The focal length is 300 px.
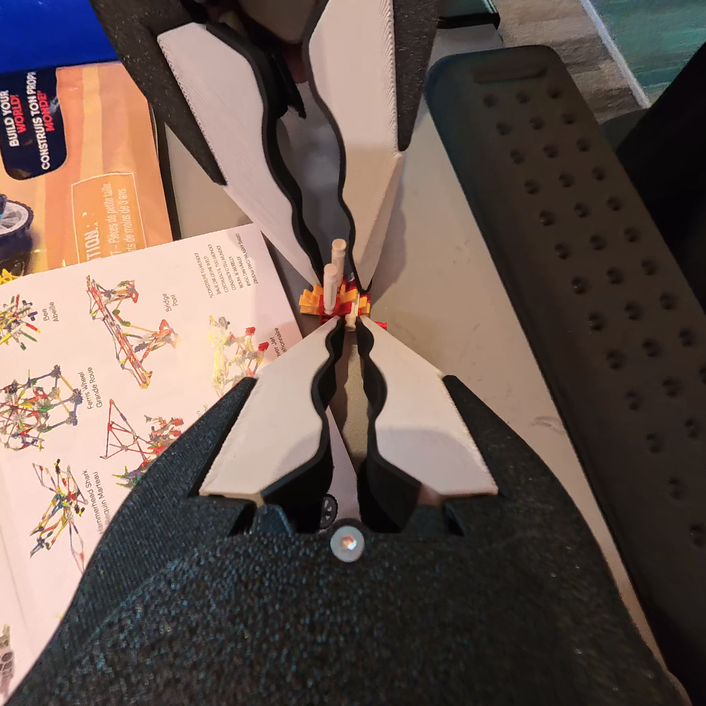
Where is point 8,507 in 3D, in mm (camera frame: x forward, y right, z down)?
(126, -143, 64)

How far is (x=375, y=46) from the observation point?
85 millimetres

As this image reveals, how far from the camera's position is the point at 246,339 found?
14.9 cm

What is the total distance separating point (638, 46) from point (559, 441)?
217.9 centimetres

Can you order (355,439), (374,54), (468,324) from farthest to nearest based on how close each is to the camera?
(468,324) > (355,439) > (374,54)

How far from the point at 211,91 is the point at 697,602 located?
283 mm

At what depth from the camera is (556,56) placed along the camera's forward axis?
202 mm

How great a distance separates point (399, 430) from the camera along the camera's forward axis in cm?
7.7

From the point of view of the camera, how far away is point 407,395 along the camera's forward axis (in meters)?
0.088

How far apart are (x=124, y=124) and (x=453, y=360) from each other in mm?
222

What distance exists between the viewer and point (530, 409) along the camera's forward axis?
6.58 inches

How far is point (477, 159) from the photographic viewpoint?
0.601 ft

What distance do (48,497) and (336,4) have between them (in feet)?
0.666

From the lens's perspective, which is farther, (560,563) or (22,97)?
(22,97)

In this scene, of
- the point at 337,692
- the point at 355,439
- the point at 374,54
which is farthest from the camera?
the point at 355,439

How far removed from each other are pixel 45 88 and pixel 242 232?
5.39 inches

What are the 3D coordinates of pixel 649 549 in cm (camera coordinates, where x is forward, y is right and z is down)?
(14.3, 14.2, 9.4)

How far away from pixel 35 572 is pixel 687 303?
341 mm

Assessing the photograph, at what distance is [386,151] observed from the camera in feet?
0.340

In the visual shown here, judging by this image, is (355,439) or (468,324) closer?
(355,439)

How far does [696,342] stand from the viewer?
0.162 m

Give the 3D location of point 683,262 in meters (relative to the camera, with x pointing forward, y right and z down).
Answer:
(0.206, 0.229, -0.063)

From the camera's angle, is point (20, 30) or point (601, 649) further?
point (20, 30)
